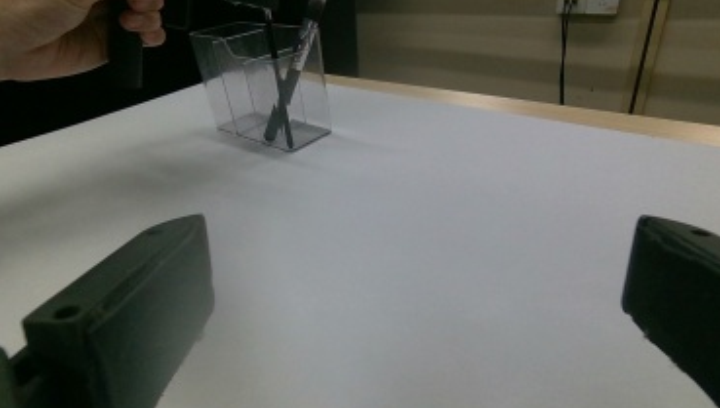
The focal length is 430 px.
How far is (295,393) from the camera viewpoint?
0.184 m

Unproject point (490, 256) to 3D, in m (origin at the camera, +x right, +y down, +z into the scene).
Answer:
(0.077, 0.031, 0.245)

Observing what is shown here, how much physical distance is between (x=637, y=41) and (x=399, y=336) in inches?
55.24

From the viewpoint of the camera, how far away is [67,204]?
0.356m

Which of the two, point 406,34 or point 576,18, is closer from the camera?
point 576,18

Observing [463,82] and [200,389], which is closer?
[200,389]

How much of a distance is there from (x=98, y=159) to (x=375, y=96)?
0.302m

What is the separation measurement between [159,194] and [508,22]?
137.6 centimetres

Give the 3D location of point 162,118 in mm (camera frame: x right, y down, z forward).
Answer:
(-238, -104, 522)

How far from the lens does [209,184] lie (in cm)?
35.9

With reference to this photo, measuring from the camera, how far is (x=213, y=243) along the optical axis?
0.948ft

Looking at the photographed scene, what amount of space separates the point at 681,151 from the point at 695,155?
1.0 centimetres

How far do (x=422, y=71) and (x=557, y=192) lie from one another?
1.479 m

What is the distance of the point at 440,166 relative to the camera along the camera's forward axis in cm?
34.4

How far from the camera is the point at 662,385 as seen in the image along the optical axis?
16.6 cm

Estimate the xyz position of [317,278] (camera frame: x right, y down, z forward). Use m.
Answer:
(-0.024, 0.043, 0.246)

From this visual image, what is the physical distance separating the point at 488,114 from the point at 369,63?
4.837 feet

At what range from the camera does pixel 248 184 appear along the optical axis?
352mm

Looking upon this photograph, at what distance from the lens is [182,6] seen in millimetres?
337

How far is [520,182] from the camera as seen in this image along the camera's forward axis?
1.022 ft

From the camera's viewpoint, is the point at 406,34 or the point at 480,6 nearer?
the point at 480,6

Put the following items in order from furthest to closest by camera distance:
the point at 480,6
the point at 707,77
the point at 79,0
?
the point at 480,6 > the point at 707,77 > the point at 79,0

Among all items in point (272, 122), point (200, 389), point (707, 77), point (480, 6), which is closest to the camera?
point (200, 389)
